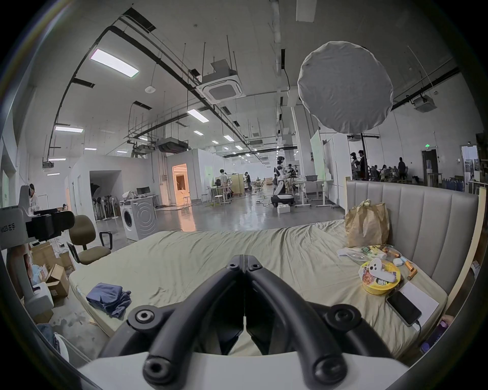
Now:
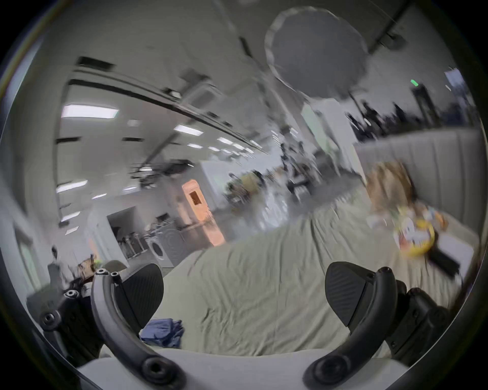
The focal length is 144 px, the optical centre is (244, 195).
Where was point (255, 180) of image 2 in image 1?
[243, 184]
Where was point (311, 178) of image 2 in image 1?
[296, 198]
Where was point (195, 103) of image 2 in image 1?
[214, 94]
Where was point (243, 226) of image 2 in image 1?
[217, 222]
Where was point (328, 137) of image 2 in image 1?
[326, 167]
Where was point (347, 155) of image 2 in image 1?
[338, 189]
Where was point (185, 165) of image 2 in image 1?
[182, 147]
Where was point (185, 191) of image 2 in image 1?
[173, 172]
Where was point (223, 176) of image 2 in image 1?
[214, 170]
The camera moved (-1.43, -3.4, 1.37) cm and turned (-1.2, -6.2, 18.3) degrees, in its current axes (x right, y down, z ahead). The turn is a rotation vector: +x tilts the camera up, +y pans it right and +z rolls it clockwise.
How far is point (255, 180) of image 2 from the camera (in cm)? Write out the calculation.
Match in image 1: (243, 184)
Lens distortion: small
Corrected for the turn = (243, 184) rotated by (1.2, 6.2, -18.3) degrees = (254, 179)
Disparity in x = 254 − 255 = -1 px, too small to triangulate
Depth ≈ 803.6 cm
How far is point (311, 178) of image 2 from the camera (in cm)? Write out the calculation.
Match in image 1: (296, 198)
Lens distortion: too large to triangulate
Depth ≈ 437.1 cm
